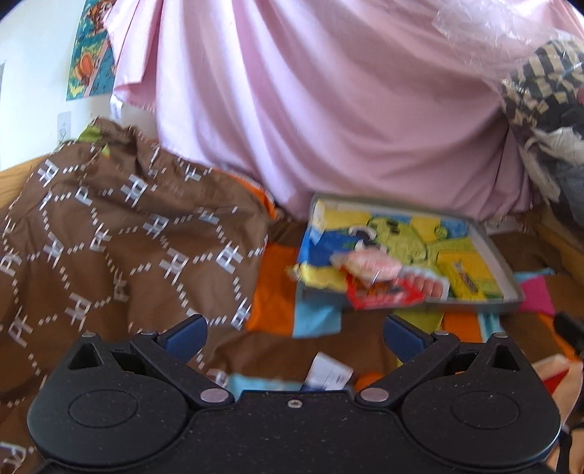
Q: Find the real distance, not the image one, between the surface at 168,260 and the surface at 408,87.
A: approx. 20.7 inches
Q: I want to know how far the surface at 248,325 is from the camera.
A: approx. 12.8 inches
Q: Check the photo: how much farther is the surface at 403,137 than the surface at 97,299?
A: approx. 9.1 inches
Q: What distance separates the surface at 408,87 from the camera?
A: approx. 17.4 inches
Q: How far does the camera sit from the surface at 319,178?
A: approx. 19.3 inches
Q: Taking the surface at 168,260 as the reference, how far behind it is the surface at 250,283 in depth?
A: approx. 2.2 inches
